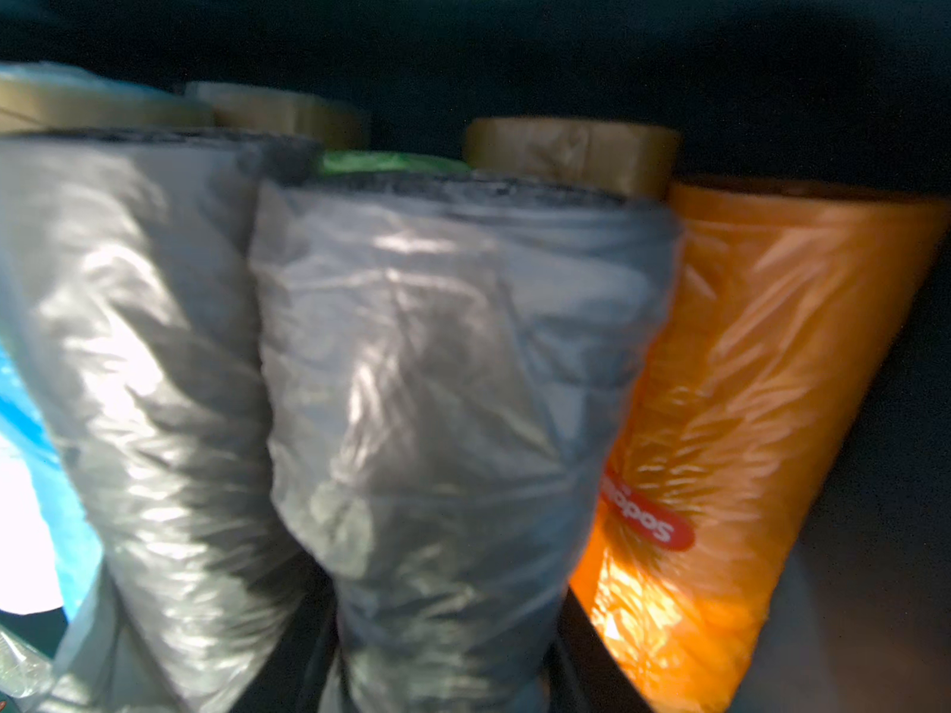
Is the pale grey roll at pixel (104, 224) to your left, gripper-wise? yes
